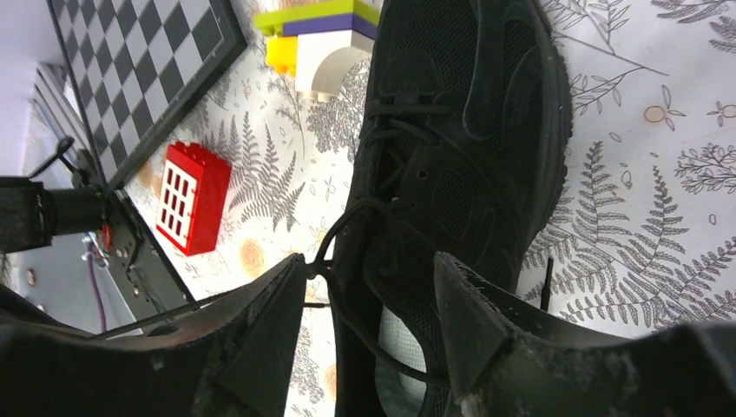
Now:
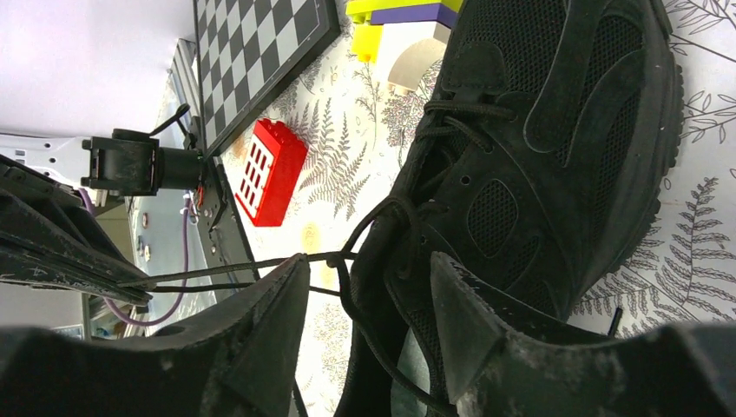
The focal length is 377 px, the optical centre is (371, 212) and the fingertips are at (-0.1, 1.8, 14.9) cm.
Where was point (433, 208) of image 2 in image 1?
[400, 205]
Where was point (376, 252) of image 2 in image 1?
[355, 254]
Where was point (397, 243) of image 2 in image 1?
[370, 243]
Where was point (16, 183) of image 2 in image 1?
out of view
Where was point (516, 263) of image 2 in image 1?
[479, 239]
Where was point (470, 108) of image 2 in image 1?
[412, 109]
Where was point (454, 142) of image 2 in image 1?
[399, 142]
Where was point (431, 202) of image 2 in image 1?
[396, 200]
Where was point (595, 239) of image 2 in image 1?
[530, 205]
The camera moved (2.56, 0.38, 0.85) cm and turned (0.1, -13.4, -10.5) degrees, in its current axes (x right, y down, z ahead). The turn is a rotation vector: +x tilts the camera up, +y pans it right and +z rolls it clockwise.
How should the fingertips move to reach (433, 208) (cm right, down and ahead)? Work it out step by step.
Match in image 1: (400, 205)
Lens distortion: small
Corrected for the turn = (400, 205) rotated by (-0.1, 13.4, 10.5) degrees = (492, 219)
Shift in x = 492 - 433 = 59 px
Pixels from centre = 492 - 371 = 121 px
Depth = (focal length · move right - pixels from centre · move ahead) / shift = (377 · 2.56 - 121 · 0.85) / 59 = (965.12 - 102.85) / 59 = 862.27 / 59 = 14.6 cm
Right of the camera = (x - centre x) · depth / focal length = (433 - 371) · 14.6 / 377 = 2.4 cm
Down from the camera = (y - centre y) · depth / focal length = (208 - 212) · 14.6 / 377 = -0.2 cm
From the fingertips = (right, down, depth) - fingertips = (2.4, -0.2, 14.6) - (-0.1, 1.8, 14.9) = (2.5, -2.0, -0.3) cm
Between the fingers? maybe
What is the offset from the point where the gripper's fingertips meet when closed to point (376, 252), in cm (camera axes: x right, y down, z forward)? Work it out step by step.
Match in image 1: (355, 254)
Lens distortion: small
Corrected for the turn = (355, 254) rotated by (-0.1, 13.4, 10.5) degrees = (436, 260)
Shift in x = 436 - 376 = 60 px
Pixels from centre = 436 - 371 = 65 px
Depth = (focal length · move right - pixels from centre · move ahead) / shift = (377 · 2.56 - 65 · 0.85) / 60 = (965.12 - 55.25) / 60 = 909.87 / 60 = 15.2 cm
Right of the camera = (x - centre x) · depth / focal length = (376 - 371) · 15.2 / 377 = 0.2 cm
Down from the camera = (y - centre y) · depth / focal length = (252 - 212) · 15.2 / 377 = 1.6 cm
From the fingertips = (right, down, depth) - fingertips = (0.2, 1.6, 15.2) - (-0.1, 1.8, 14.9) = (0.3, -0.2, 0.3) cm
Between the fingers? yes
